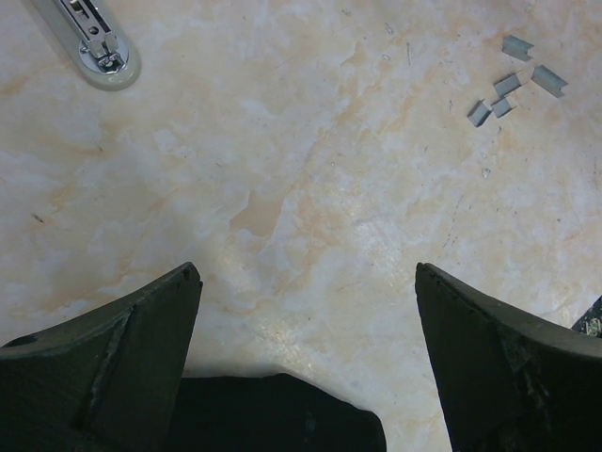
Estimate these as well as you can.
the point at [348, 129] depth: 283 millimetres.
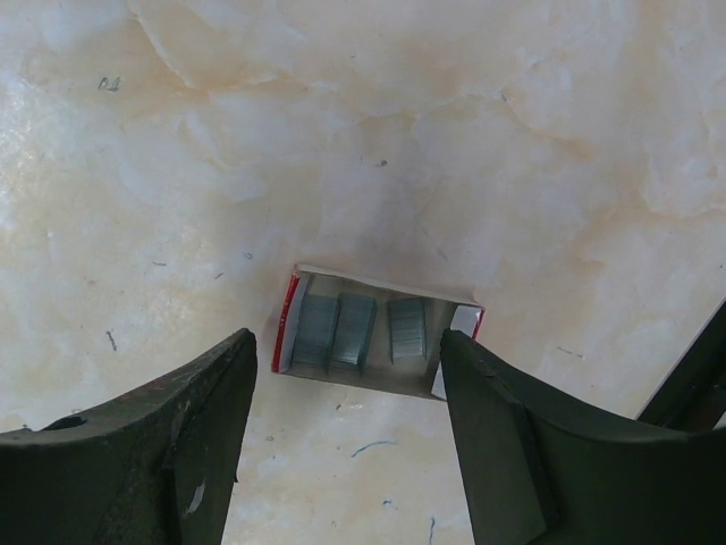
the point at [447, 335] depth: 142 millimetres.
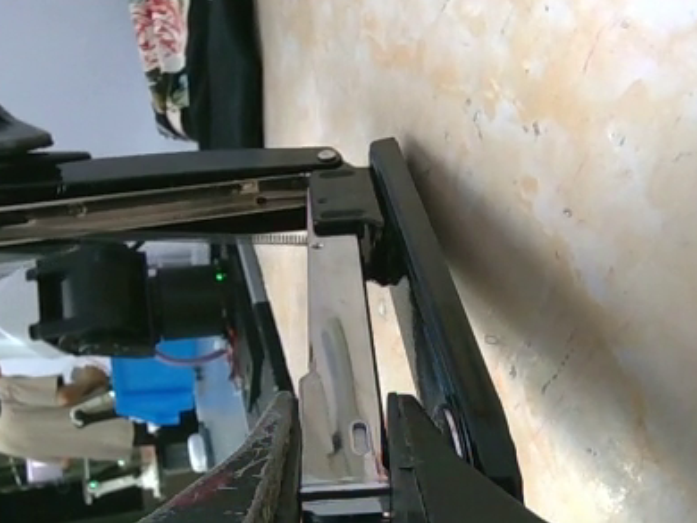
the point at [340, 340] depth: 156 millimetres.
